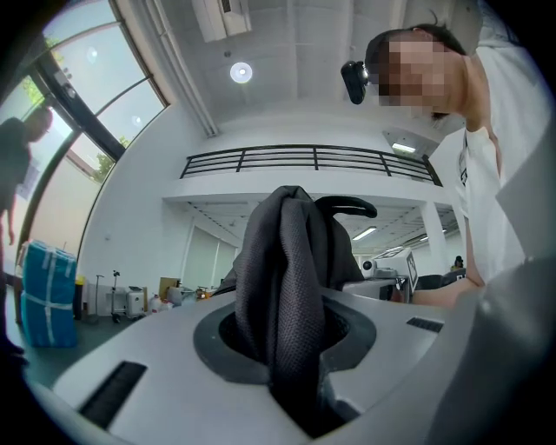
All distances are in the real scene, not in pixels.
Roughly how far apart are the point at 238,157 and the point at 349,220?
9.866ft

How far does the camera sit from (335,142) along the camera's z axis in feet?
8.245

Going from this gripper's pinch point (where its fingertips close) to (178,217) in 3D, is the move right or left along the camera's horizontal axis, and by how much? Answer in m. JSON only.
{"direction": "left", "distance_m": 2.313}

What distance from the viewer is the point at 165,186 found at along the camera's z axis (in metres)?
2.180

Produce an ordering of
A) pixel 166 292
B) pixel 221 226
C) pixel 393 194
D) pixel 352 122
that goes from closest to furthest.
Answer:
pixel 393 194, pixel 166 292, pixel 352 122, pixel 221 226

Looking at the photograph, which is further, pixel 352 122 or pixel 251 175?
pixel 352 122

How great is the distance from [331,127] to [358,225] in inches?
105.74

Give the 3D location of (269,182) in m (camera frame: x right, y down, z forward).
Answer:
(-0.135, -0.604, 2.011)

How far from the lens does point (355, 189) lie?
1.832m

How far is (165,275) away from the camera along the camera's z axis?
2.146 meters

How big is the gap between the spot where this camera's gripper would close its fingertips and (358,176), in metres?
2.349

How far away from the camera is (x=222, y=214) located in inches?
129.01

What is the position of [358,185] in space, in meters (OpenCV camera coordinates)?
(1.268, -0.551, 1.849)

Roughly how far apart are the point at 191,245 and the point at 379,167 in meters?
4.782

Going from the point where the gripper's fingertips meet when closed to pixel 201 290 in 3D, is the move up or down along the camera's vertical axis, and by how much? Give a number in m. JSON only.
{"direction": "down", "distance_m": 1.990}

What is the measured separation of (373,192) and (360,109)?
3.117 metres

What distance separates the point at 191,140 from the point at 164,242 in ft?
8.388

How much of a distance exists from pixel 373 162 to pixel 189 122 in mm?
4360

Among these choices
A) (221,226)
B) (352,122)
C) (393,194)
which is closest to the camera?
(393,194)

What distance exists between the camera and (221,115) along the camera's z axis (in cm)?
300.6

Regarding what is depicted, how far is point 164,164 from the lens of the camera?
2.083 meters

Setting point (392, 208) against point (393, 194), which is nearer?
point (393, 194)

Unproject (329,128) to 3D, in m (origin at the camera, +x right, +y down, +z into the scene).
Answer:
(1.279, -2.298, 2.738)

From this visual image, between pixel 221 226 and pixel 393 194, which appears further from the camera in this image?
pixel 221 226

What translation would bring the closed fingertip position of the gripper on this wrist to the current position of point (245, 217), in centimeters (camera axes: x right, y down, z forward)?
(-86.7, -12.1, 324.1)

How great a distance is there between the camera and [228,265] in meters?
4.966

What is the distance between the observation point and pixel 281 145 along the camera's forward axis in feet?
8.132
